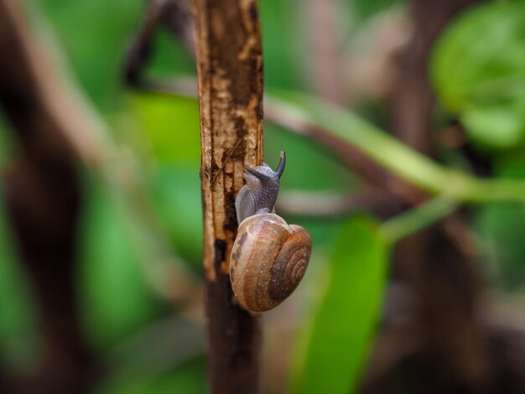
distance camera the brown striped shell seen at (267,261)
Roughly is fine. ~7 in.
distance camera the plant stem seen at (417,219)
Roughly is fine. ~9 in.
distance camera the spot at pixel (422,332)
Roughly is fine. ~11 in.
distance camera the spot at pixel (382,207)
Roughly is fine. ~11 in.
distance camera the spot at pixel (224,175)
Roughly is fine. ~6 in.
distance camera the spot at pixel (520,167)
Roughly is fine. ~9 in.
